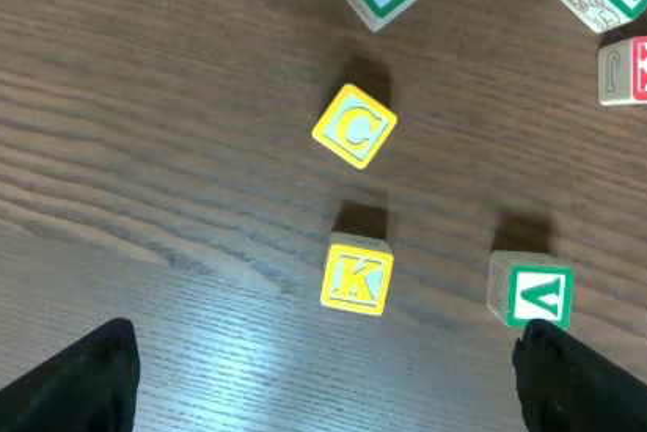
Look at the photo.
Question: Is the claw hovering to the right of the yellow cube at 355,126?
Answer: No

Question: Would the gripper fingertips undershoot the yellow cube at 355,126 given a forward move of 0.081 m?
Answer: Yes

